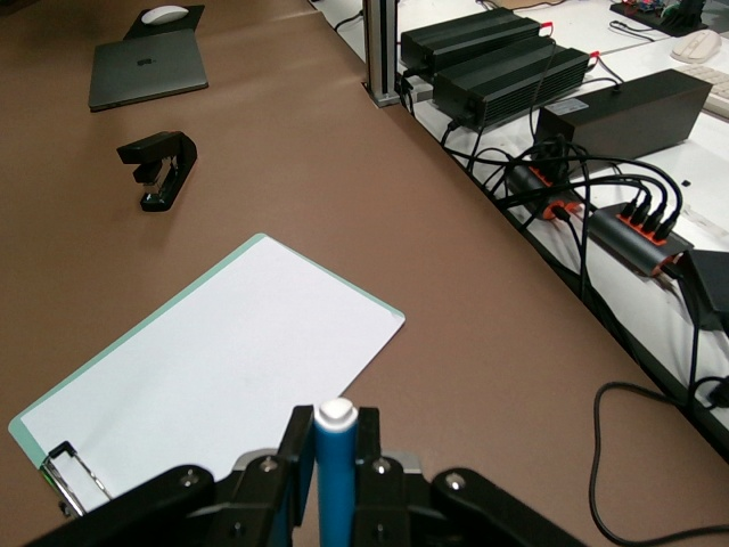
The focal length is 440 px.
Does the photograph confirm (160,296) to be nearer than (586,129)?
Yes

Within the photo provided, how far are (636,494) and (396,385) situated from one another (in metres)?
0.200

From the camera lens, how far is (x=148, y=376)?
0.415 m

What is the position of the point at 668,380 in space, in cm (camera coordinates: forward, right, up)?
(40.1, 27.7, -9.6)

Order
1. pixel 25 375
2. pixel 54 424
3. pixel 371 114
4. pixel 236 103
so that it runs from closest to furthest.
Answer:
pixel 54 424, pixel 25 375, pixel 371 114, pixel 236 103

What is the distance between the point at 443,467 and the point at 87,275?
0.448 meters

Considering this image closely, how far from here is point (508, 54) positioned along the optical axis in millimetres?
741

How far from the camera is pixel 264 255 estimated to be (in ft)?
1.694

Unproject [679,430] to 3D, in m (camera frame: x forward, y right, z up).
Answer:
(0.359, 0.257, -0.127)

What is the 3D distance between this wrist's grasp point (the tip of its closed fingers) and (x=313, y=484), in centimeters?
20.0

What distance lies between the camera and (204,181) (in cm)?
62.5

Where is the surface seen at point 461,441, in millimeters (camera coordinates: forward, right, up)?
(363, 78, -137)

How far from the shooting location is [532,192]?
519 millimetres

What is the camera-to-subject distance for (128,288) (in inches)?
19.41

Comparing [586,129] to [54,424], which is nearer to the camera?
[54,424]

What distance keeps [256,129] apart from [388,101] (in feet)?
0.745

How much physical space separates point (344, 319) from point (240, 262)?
15.0cm

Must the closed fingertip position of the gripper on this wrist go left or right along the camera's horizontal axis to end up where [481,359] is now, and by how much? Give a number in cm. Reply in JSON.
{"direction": "right", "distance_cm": 11.8}

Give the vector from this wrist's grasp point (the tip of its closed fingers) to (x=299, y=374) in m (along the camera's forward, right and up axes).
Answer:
(0.246, -0.053, -0.032)

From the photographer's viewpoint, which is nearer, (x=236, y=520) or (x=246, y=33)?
(x=236, y=520)

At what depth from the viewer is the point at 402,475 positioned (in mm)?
115

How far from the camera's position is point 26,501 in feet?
1.136

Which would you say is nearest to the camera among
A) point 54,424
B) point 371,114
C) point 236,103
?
point 54,424

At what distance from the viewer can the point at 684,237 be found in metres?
0.517

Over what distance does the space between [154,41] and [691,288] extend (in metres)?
1.091

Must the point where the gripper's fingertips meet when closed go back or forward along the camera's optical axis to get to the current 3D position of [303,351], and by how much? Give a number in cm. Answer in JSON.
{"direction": "forward", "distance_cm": 26.2}

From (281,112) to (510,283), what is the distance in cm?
49.6
